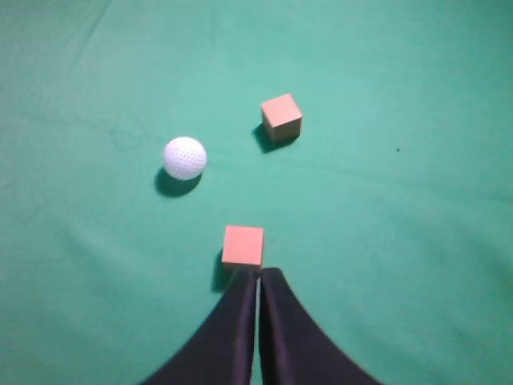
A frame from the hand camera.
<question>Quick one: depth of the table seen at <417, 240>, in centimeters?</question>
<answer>Approximately 33.8 centimeters</answer>
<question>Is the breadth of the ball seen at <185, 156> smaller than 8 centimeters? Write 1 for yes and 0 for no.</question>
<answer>1</answer>
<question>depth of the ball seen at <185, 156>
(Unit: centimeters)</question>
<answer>Approximately 34.4 centimeters</answer>
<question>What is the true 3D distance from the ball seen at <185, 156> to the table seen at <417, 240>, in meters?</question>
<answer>Approximately 0.212 meters</answer>
